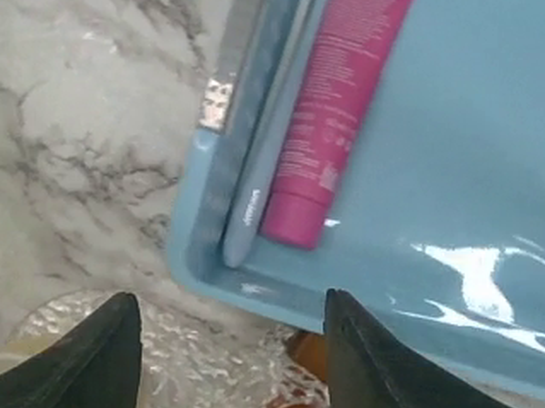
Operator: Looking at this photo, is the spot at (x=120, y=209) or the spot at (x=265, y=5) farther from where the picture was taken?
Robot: It's the spot at (x=120, y=209).
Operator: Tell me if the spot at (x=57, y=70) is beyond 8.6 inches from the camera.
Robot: yes
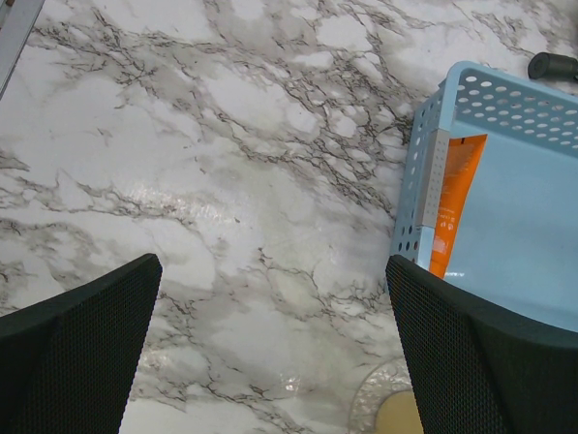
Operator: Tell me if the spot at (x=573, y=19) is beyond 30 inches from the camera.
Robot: no
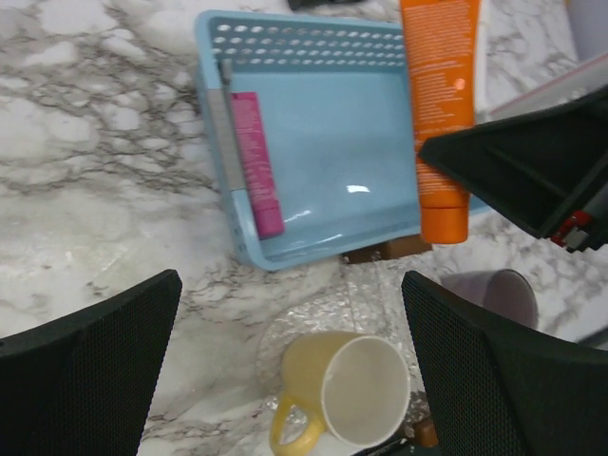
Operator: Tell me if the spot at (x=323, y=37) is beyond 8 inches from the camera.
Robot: yes
